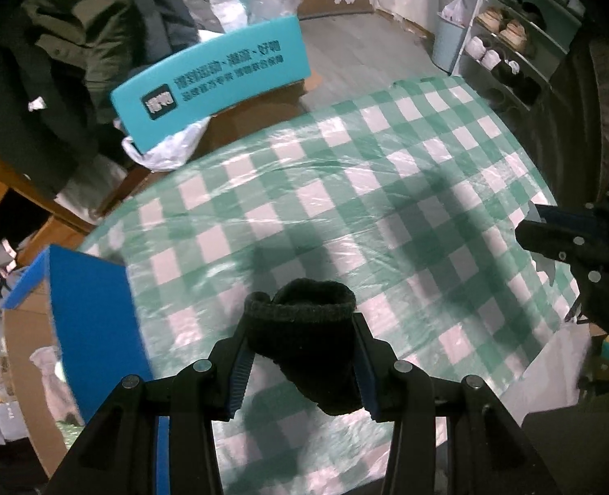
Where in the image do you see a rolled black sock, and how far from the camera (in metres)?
[309,346], 0.089 metres

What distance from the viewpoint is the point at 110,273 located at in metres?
0.20

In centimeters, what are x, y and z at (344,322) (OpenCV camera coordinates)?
(1.5, 2.8, 9.0)

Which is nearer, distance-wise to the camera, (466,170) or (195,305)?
(195,305)

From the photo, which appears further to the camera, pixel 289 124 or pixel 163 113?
pixel 163 113

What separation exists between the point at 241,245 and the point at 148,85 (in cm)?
31.0

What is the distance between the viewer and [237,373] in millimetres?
76

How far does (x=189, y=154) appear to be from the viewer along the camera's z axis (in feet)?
1.27

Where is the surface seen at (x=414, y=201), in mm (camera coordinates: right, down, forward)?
(125, -53, 261)

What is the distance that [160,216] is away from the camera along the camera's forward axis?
25.2 cm

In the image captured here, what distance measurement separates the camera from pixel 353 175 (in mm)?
269

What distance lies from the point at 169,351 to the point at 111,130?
1.733 ft

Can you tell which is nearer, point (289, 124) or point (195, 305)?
point (195, 305)

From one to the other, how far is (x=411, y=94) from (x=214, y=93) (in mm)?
308

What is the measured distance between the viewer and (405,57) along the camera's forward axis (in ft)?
2.85

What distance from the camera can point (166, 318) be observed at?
0.720 feet

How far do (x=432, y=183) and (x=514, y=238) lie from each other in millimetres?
133

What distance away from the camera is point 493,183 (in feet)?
0.84
